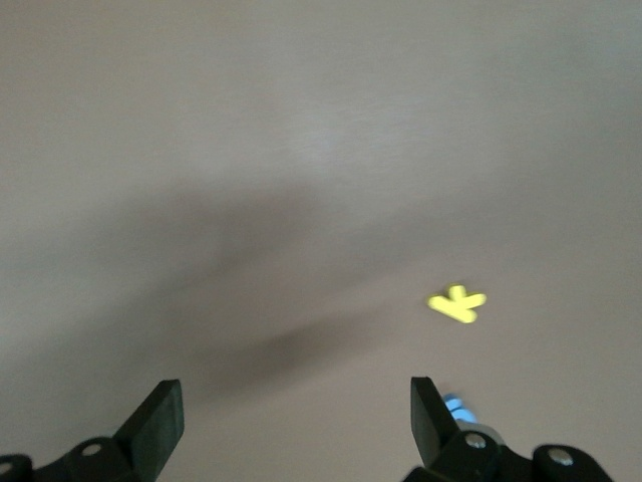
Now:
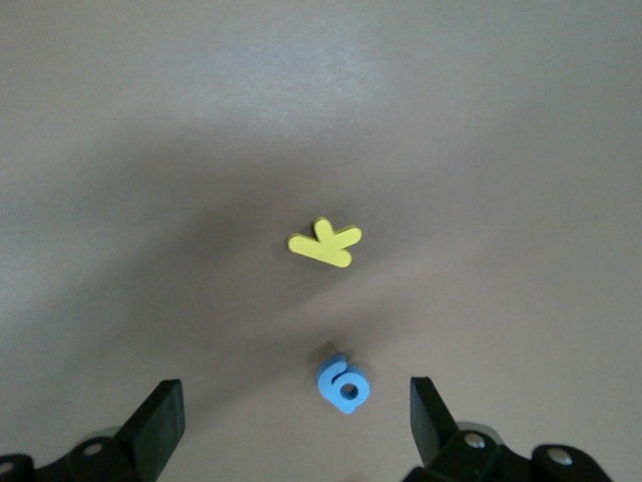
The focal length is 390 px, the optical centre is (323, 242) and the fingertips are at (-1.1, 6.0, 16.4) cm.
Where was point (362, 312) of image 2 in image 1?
[476, 359]
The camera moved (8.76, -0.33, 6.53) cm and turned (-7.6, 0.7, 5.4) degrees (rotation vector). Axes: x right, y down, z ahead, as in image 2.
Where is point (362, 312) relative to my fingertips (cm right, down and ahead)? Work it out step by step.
In image 1: (476, 359)
Lens distortion: small
Without the rotation = (476, 359) rotated by (7.6, -0.7, -5.4) degrees = (474, 290)
Parallax in x = 474 - 362 = 112 px
Pixels from centre = 474 - 323 = 151 px
Depth = (focal length * move right - pixels from centre * move ahead) / parallax = (390 * 8.76 - 151 * 6.53) / 112 = (3416.4 - 986.03) / 112 = 2430.37 / 112 = 21.7 cm
Right of the camera = (x - centre x) * depth / focal length = (362 - 323) * 21.7 / 390 = 2.2 cm
Down from the camera = (y - centre y) * depth / focal length = (312 - 242) * 21.7 / 390 = 3.9 cm
From the fingertips = (right, down, depth) - fingertips = (2.2, 3.9, 21.7) - (-1.1, 6.0, 16.4) = (3.3, -2.1, 5.3) cm
Between the fingers? no
